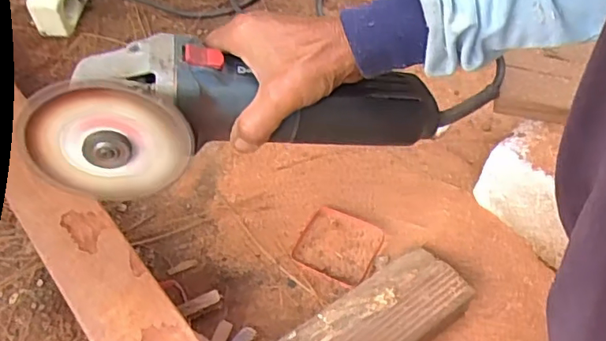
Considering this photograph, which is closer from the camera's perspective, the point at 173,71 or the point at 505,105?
the point at 173,71

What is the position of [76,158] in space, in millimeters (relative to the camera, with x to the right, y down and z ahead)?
(-144, -8, 356)

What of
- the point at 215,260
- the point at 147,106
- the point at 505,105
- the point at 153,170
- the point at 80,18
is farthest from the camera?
the point at 80,18

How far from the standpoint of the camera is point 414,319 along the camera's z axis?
1.444 feet

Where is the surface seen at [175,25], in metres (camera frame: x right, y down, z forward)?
(-0.165, -0.188, 0.723)

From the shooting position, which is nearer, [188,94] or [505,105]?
[188,94]

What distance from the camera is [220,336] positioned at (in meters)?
0.479

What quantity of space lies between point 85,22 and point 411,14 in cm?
52.9

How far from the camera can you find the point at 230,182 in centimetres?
58.0

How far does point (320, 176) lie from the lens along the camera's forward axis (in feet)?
1.876

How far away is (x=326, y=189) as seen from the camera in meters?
0.559

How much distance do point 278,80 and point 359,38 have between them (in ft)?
0.191

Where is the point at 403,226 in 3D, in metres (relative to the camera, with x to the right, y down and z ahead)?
(0.094, 0.053, 0.524)

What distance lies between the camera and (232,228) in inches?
21.50

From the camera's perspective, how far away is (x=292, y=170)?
1.910ft

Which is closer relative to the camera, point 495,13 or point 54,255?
point 495,13

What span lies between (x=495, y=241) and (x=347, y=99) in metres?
0.210

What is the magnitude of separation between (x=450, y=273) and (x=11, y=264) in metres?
0.401

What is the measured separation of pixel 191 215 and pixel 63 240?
12.3 centimetres

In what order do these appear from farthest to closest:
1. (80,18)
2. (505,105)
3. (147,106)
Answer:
(80,18)
(505,105)
(147,106)

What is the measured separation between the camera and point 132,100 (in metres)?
0.332

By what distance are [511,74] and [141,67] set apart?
301 millimetres

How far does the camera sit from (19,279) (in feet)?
1.689
